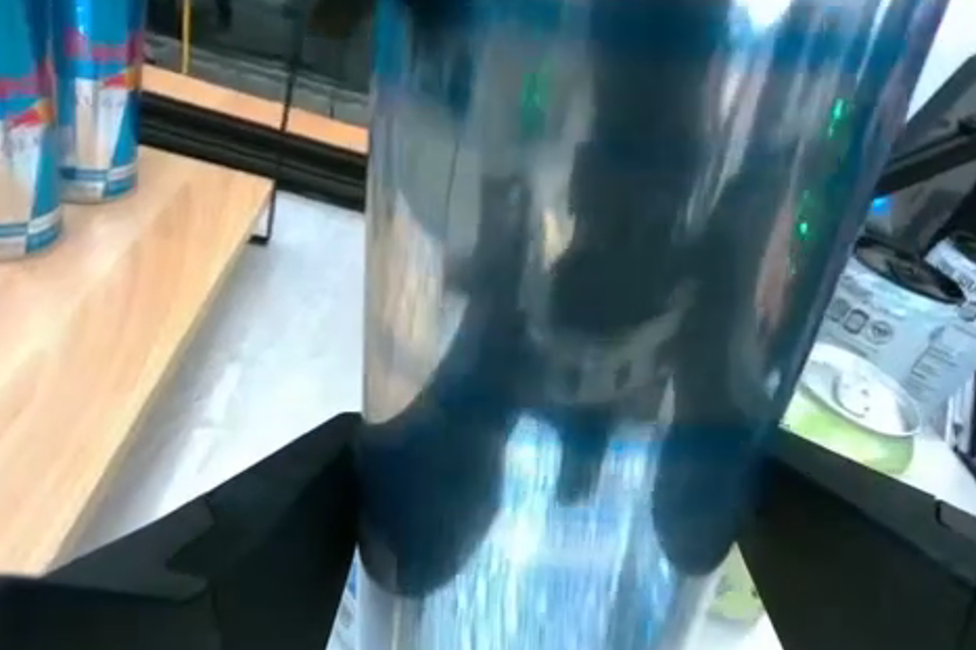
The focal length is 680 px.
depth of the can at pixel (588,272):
6 cm
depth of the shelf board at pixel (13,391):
23 cm
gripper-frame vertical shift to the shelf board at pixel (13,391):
down: 5 cm
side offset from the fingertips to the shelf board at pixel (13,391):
left: 17 cm
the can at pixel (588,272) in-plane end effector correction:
right: 0 cm, then up: 4 cm
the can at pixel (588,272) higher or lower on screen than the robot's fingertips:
higher
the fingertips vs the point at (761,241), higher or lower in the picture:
lower
